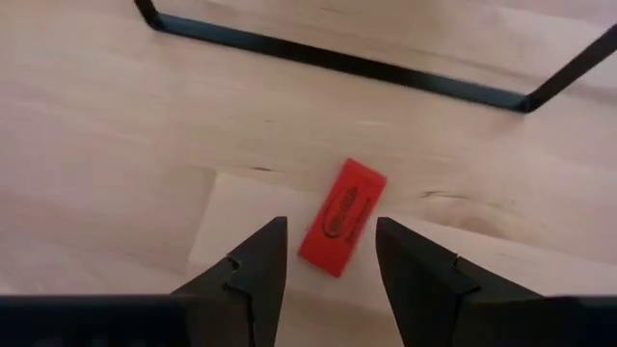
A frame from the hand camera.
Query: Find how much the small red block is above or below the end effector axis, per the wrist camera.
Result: Down by 1.5 centimetres
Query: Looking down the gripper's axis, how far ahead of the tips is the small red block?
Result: ~1.5 centimetres
